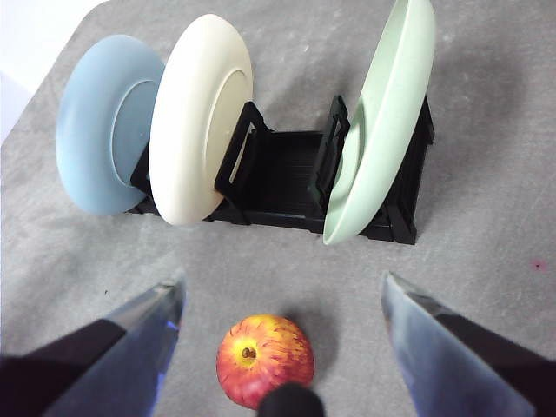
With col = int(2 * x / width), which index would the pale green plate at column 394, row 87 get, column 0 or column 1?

column 1

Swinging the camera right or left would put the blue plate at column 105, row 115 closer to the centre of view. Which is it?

left

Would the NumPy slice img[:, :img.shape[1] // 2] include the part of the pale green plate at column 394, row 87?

no

